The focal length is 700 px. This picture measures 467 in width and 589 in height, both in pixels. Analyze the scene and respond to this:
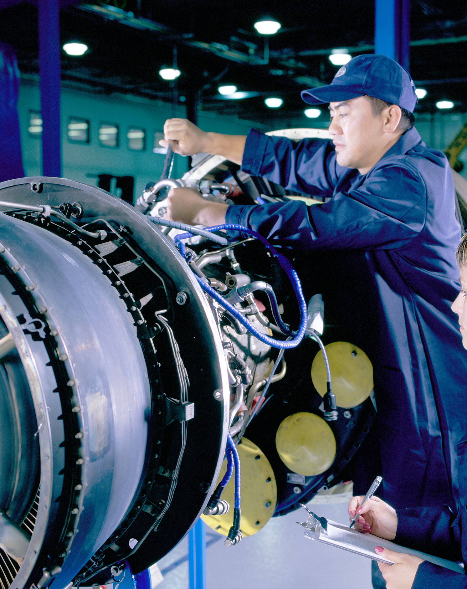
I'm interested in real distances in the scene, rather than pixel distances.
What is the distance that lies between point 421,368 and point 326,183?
0.64 m

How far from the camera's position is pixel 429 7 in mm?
7170

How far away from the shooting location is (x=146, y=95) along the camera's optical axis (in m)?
13.1

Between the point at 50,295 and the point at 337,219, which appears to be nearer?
the point at 50,295

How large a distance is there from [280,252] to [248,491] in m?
0.54

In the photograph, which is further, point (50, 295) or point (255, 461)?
point (255, 461)

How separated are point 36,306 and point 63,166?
34.3ft

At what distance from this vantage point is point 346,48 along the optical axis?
28.4 ft

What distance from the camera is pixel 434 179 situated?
5.11 ft

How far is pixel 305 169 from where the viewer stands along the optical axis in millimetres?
1965

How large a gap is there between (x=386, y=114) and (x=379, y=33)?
144 centimetres

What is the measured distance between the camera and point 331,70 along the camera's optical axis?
34.0 feet

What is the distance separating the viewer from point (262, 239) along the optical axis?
1.48 m

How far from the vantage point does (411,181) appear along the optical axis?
4.88 ft

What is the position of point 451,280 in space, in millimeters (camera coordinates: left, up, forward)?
(-507, 33, 1610)

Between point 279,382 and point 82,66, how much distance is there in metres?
9.46

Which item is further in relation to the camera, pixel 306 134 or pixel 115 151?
pixel 115 151

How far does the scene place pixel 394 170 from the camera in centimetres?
149

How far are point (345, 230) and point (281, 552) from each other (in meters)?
1.90

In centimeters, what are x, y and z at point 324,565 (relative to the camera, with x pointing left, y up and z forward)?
(-37, -110, 278)

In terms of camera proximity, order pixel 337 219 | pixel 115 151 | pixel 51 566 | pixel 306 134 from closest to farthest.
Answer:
pixel 51 566
pixel 337 219
pixel 306 134
pixel 115 151

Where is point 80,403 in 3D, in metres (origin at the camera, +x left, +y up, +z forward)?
(0.19, -0.13, 0.85)

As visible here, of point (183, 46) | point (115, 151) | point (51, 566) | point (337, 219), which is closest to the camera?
point (51, 566)
